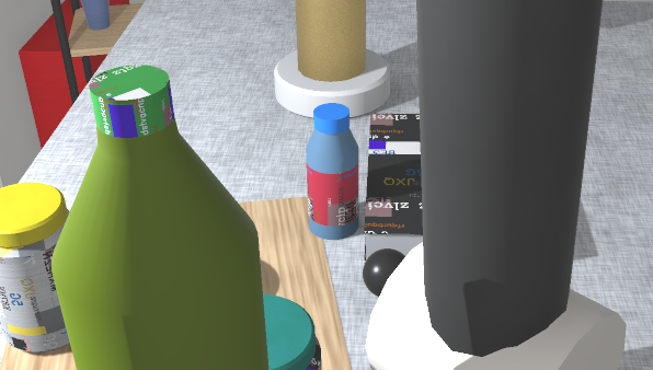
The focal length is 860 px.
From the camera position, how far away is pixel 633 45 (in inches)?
42.67

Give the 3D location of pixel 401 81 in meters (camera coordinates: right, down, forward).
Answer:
(0.088, -0.122, 1.014)

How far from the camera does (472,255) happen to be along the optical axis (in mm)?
421

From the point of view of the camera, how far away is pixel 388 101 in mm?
973

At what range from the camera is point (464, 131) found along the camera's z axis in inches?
14.97

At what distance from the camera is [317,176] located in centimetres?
72.4

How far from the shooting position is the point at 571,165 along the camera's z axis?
395 mm

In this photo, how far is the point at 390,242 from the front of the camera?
0.716 meters

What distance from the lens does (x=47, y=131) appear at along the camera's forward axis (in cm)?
257.5

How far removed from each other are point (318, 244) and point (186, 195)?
0.421 m

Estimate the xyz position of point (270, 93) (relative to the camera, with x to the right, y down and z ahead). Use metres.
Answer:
(-0.065, -0.106, 0.995)

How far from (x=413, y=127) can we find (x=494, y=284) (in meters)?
0.442

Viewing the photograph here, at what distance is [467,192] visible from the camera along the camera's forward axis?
399mm

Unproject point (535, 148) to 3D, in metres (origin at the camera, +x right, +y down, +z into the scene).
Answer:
(0.091, -0.016, 0.377)

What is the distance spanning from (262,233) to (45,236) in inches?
8.65

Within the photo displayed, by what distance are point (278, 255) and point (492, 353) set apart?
0.311 meters
